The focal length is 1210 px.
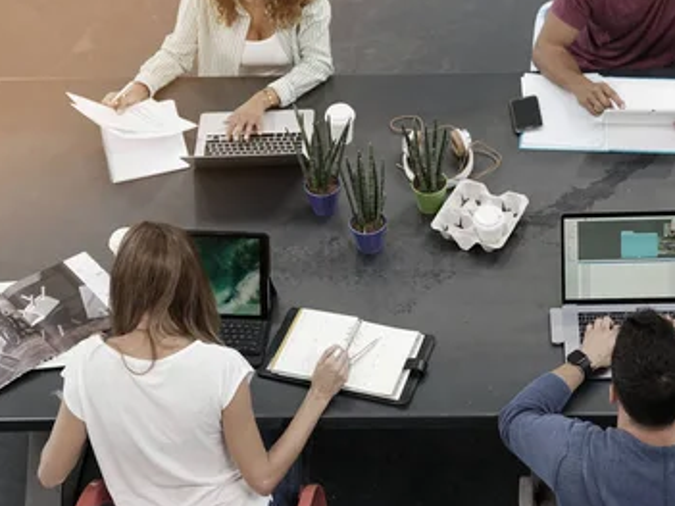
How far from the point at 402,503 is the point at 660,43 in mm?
1542

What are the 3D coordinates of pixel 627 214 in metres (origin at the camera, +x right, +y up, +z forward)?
(0.63, 0.08, 2.57)

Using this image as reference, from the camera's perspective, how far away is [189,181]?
3166mm

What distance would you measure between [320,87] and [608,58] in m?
0.92

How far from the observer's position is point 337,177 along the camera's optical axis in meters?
3.03

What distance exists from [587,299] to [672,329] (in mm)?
445

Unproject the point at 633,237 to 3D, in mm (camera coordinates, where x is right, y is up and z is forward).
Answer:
(645, 33, 2602)

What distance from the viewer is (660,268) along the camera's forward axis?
2.64 metres

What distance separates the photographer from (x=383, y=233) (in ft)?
9.49

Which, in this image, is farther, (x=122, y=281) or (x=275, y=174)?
(x=275, y=174)

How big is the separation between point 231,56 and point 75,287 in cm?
99

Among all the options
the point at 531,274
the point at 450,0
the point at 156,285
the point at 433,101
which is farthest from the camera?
the point at 450,0

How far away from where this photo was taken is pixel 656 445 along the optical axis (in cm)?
222

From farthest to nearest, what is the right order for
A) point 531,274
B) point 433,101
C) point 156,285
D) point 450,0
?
point 450,0 → point 433,101 → point 531,274 → point 156,285

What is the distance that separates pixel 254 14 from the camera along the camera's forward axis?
11.6 feet

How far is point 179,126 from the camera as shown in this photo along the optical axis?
129 inches

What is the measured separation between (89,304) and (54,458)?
50 centimetres

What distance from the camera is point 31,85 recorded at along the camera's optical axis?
11.6 feet

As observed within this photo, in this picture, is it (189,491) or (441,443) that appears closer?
(189,491)

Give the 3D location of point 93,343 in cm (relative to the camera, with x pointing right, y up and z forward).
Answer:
(-47, -17, 240)

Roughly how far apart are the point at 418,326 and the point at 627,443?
650 millimetres

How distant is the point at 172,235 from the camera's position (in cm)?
241

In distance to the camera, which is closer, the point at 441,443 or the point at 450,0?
the point at 441,443
